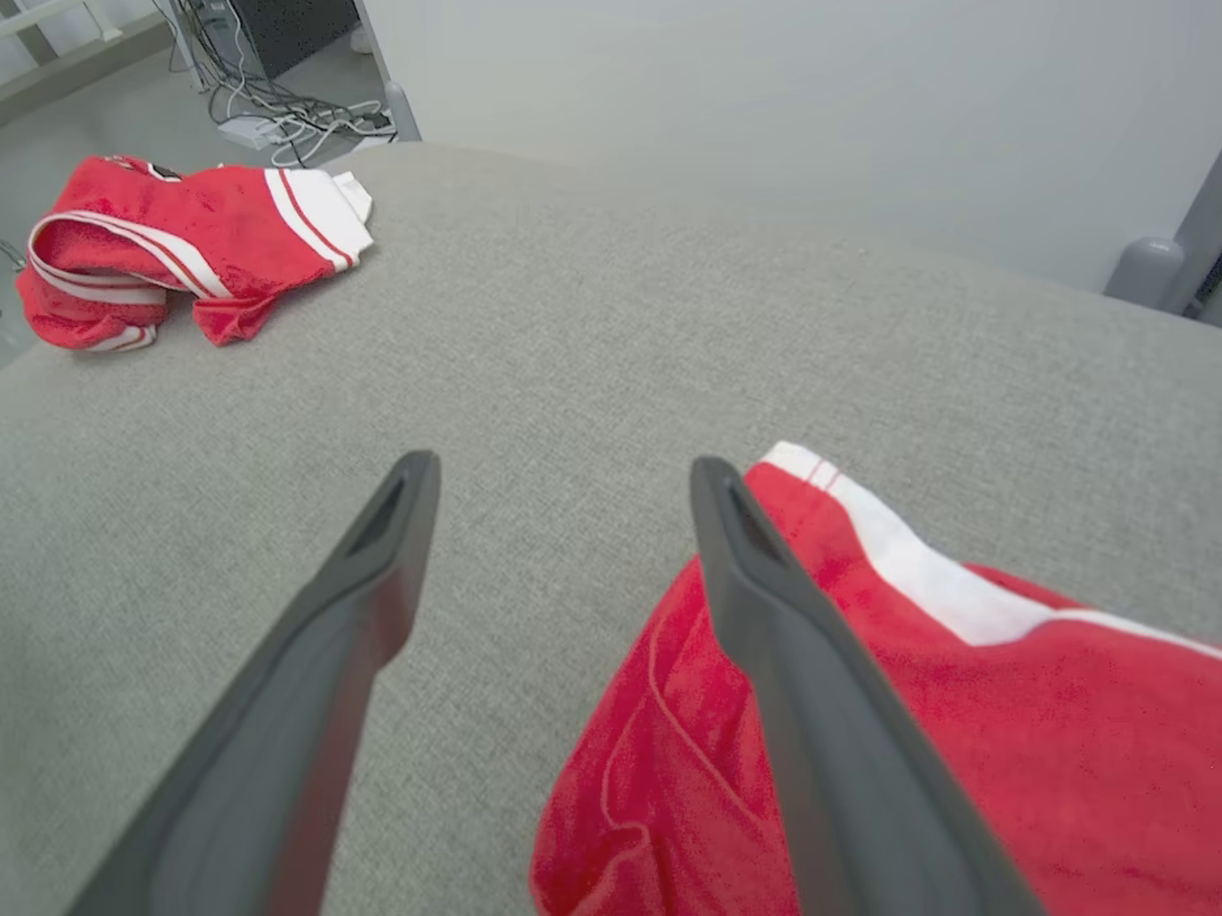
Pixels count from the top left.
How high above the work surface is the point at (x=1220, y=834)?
48 millimeters
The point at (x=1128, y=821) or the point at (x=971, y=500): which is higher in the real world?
The point at (x=1128, y=821)
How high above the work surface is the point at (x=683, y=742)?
50 millimeters
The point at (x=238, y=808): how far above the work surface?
137 millimeters
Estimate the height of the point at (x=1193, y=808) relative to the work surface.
50 millimeters
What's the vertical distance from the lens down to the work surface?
192 millimeters
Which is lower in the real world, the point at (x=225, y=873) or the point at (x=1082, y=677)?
The point at (x=1082, y=677)
